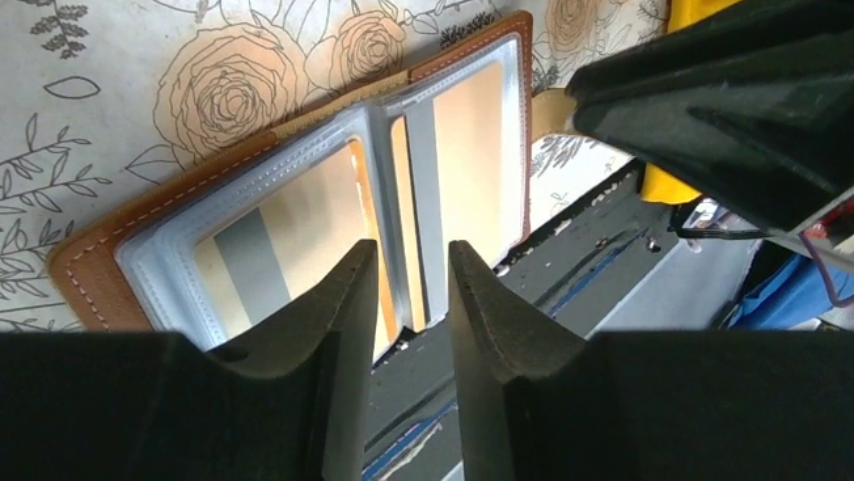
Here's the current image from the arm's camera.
| the card holder at (394,169) depth (from camera) (centimetres) | 16 |
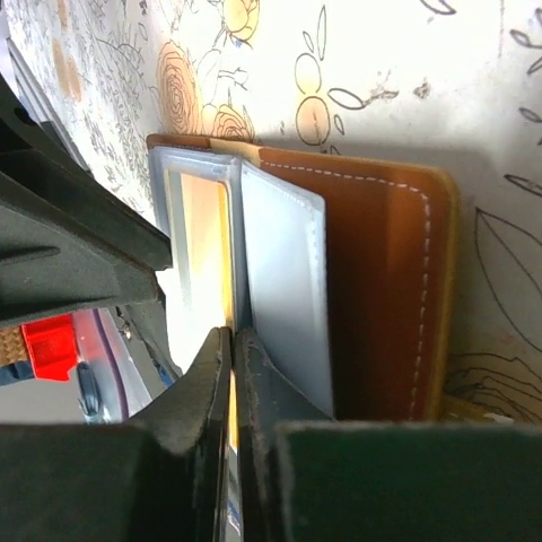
| the brown cover at (390,200) depth (from camera) (centimetres) | 9 |
